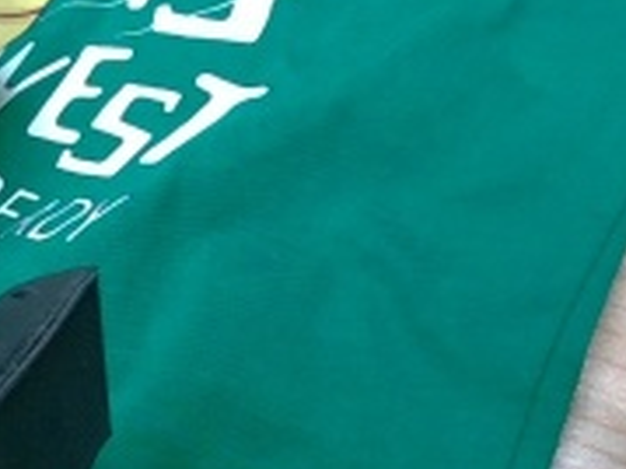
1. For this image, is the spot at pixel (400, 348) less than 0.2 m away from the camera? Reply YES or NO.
YES.
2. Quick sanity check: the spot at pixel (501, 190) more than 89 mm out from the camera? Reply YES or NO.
YES.
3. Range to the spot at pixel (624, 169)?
13.6 cm.
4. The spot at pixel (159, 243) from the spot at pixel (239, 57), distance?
5.2 cm.
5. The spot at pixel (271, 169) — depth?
14.6 cm.
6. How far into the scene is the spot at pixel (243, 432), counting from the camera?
11.4 cm.
